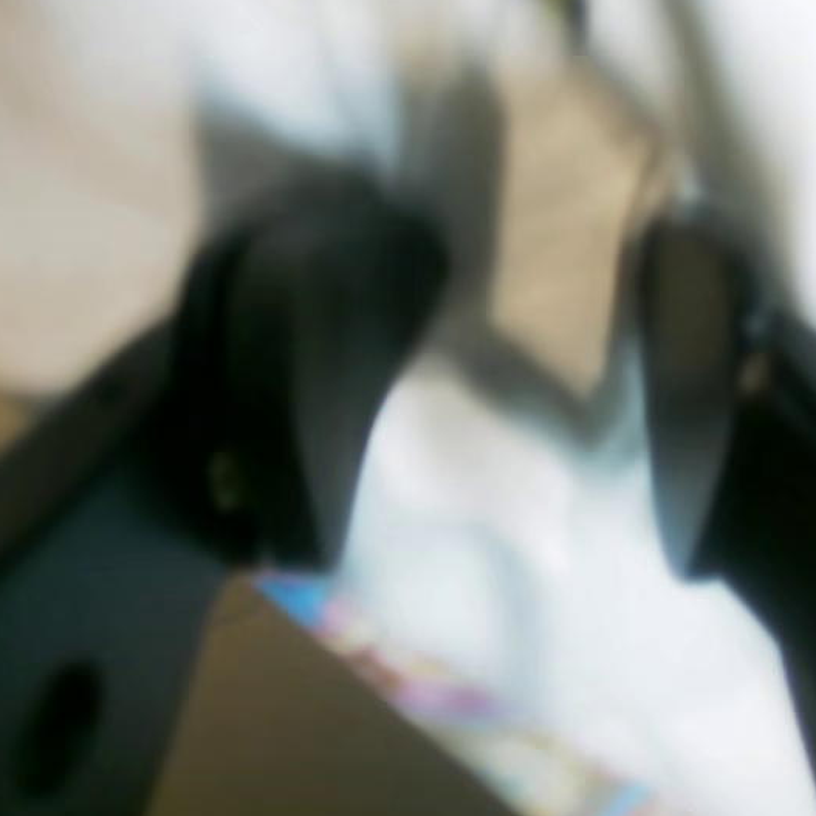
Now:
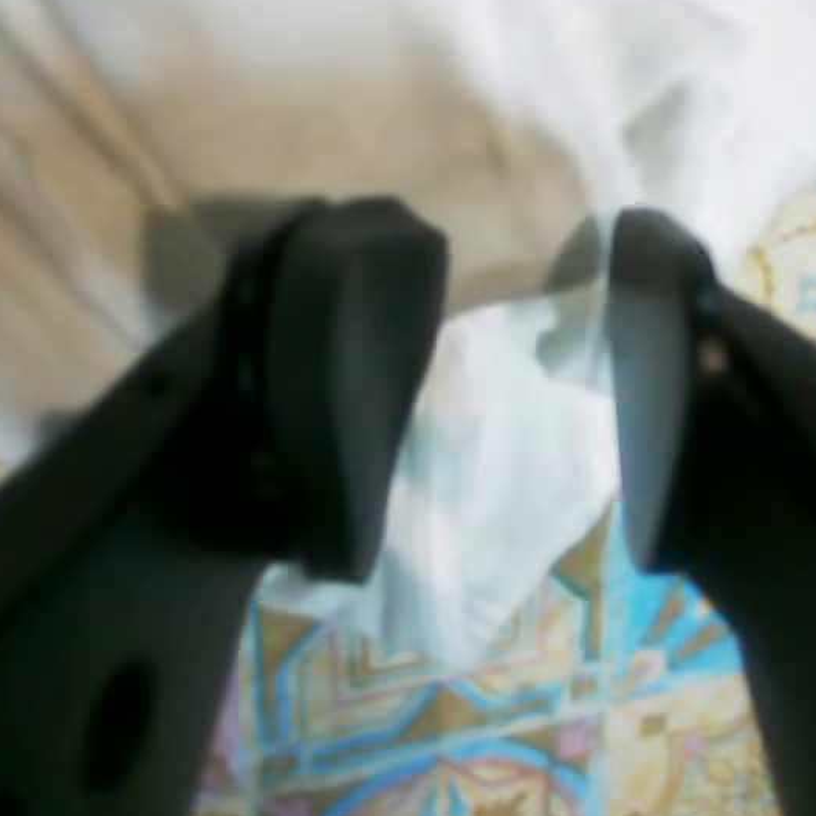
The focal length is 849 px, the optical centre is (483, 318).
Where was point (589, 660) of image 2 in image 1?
out of view
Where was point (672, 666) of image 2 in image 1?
out of view
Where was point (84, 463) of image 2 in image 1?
on the gripper
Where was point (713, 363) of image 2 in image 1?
on the gripper
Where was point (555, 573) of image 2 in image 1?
out of view
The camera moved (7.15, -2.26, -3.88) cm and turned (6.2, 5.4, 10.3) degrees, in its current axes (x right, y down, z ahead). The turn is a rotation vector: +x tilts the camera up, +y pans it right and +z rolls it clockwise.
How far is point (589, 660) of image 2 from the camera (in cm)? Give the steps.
Same point in image 1: out of view, so can't triangulate
Depth by eye ≈ 21.8 cm
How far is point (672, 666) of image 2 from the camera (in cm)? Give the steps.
Same point in image 1: out of view, so can't triangulate
Depth by eye ≈ 22.7 cm
